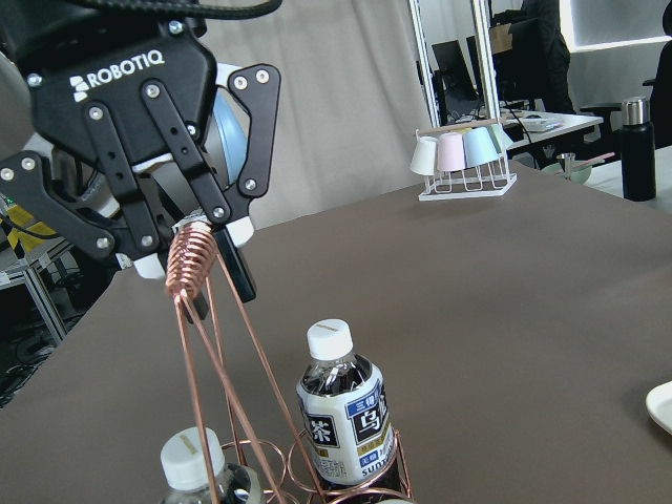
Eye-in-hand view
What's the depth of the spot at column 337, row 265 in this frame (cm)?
103.8 centimetres
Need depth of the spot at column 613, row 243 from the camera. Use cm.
81.1 centimetres
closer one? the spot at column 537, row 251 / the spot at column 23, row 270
the spot at column 537, row 251
